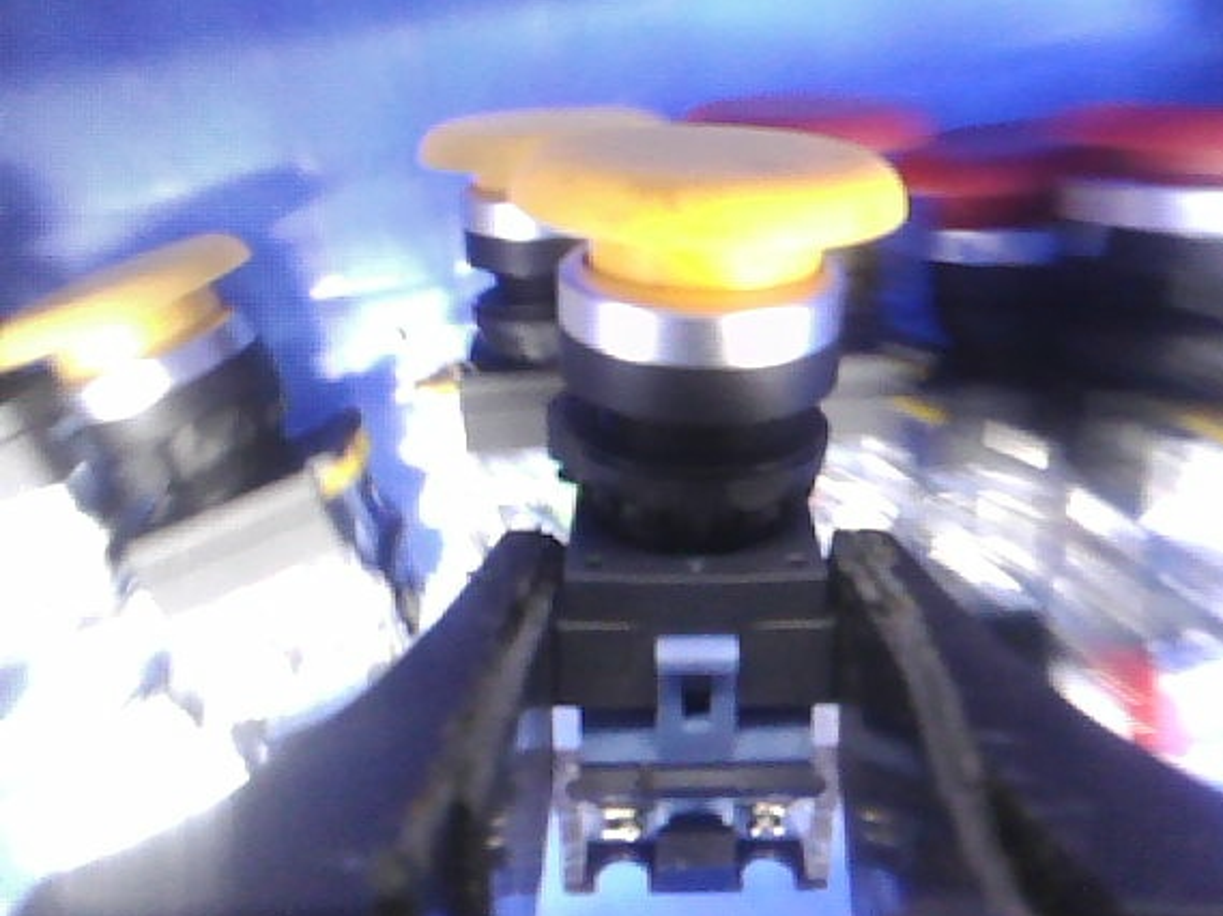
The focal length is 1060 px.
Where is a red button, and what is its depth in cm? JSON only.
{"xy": [875, 125], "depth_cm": 15.8}
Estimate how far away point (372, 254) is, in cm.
18.2
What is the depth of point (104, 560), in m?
0.165
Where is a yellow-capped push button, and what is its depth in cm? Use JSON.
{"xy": [484, 147], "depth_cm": 14.8}
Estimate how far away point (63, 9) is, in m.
0.160
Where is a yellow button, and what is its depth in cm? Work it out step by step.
Location: (675, 205)
Edges: (523, 207), (905, 207)
Size in pixels = 905 - 523 = 382 px
True size ≈ 3.8 cm
Depth = focal length * true size / size in pixels = 1060 * 3.8 / 382 = 10.5 cm
